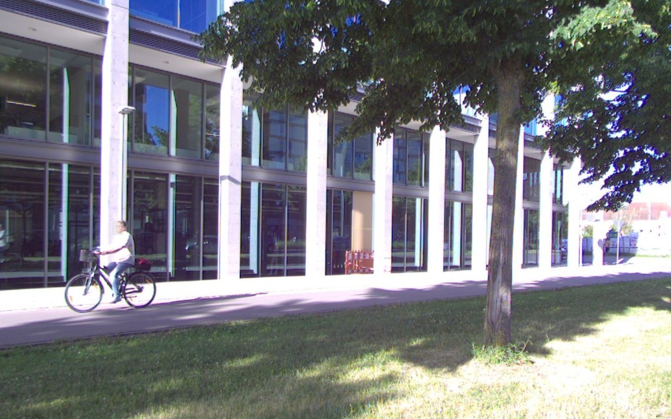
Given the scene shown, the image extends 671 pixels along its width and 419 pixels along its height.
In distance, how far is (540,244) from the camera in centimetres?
3524

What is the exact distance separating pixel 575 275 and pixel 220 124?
1657cm

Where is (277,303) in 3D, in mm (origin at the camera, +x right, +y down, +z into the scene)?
(-1280, 1990, 11306)

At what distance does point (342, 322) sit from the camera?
8979 millimetres

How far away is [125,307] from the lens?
32.6ft

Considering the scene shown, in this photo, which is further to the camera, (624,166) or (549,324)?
(624,166)

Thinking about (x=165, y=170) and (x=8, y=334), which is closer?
(x=8, y=334)

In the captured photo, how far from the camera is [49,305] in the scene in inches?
388

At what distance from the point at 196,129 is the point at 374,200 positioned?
52.5 feet

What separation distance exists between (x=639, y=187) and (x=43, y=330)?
47.8 ft

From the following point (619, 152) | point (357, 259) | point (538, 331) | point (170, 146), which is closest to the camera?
point (538, 331)

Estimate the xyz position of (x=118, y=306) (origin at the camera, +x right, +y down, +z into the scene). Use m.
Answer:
(-4.32, 1.85, 10.01)

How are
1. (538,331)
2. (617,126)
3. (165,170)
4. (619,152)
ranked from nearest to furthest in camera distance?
1. (538,331)
2. (617,126)
3. (619,152)
4. (165,170)

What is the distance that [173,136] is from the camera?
746 inches

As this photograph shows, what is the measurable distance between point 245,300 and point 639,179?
10891mm

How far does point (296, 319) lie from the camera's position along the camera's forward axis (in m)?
9.54

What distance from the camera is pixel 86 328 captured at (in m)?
7.80

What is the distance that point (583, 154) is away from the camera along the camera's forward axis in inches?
582

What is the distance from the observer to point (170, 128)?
19110 mm

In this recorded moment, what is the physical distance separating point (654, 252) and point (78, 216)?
52372 millimetres

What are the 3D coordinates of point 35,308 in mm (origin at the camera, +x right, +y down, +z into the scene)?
(-5639, 1792, 9362)

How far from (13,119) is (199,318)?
21.3 metres
